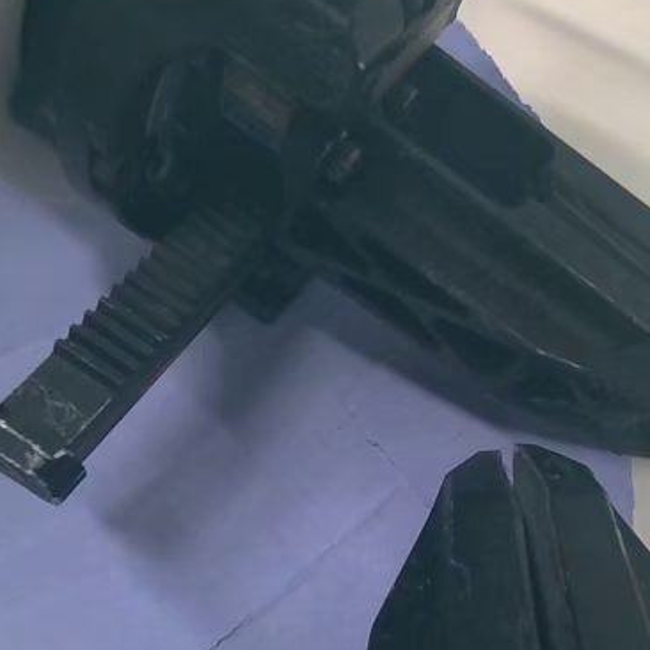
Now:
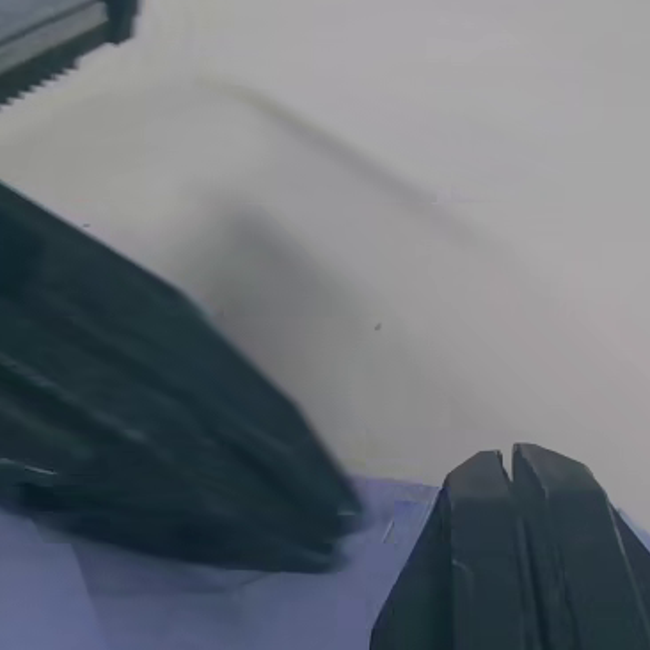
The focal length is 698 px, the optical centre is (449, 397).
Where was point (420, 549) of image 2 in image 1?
on the gripper
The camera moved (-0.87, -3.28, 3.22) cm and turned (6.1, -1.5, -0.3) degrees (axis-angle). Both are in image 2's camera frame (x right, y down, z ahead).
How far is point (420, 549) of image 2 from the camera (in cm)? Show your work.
Match in image 1: it moves with the camera, so can't triangulate
Depth ≈ 7.7 cm
